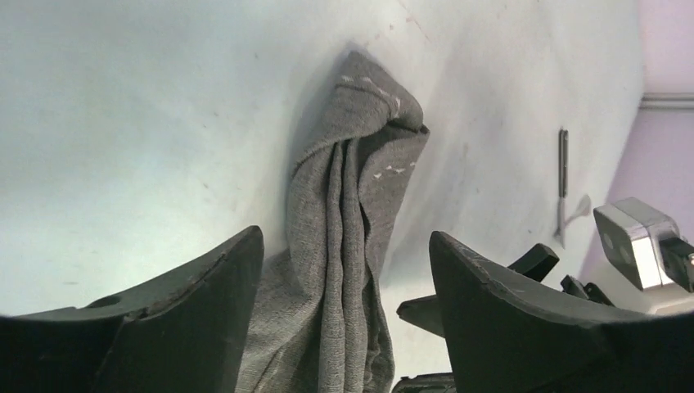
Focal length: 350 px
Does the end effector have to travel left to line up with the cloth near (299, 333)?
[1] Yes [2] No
[1]
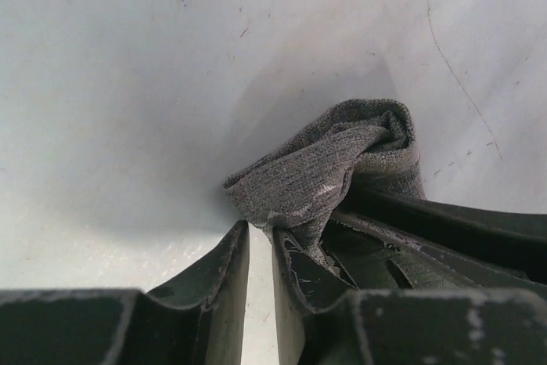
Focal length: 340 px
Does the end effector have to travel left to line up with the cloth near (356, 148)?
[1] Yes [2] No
[2]
